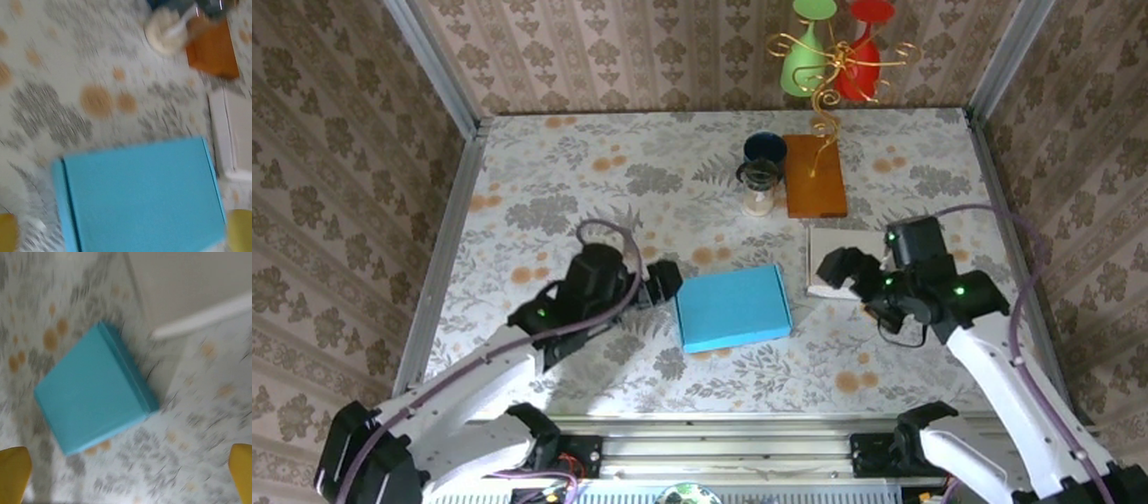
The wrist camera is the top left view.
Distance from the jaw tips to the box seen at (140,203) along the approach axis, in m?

0.110 metres

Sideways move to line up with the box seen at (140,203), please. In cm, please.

2.0 centimetres to the right

